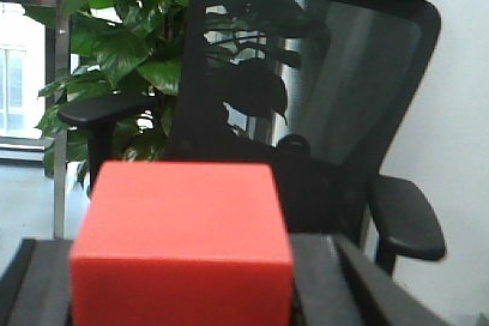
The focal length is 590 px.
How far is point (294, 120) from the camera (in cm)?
115.4
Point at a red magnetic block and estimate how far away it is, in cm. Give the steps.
Location: (181, 257)
Edges: (72, 291), (290, 291)
Size in pixels = 290 - 72 = 218 px
Actual size ≈ 3.1 cm
Depth = focal length × actual size / size in pixels = 590 × 3.1 / 218 = 8.4 cm
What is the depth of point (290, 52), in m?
1.146
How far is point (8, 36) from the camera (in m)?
2.358
